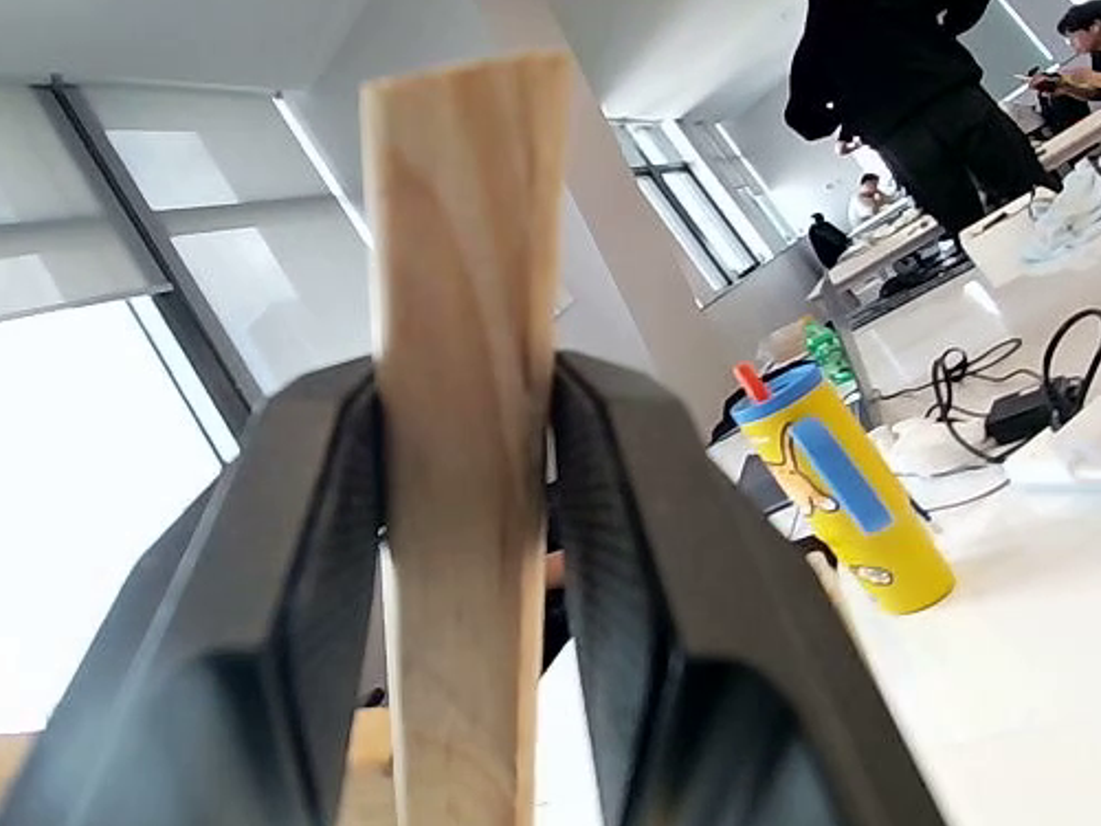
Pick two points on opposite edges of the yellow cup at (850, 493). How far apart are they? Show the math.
Physical size ≈ 7.5 cm
Edge pixels: (811, 521), (886, 468)
Size in pixels = √((886 − 811)² + (521 − 468)²) = 92 px
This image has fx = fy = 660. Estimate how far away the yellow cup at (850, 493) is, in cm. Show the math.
Depth = focal length × physical size / size in pixels = 660 × 7.5 / 92 = 53.8 cm
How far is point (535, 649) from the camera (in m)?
0.096
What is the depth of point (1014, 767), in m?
0.362
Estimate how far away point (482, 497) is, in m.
0.089
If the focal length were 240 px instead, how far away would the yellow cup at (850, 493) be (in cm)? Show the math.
Depth = focal length × physical size / size in pixels = 240 × 7.5 / 92 = 19.6 cm
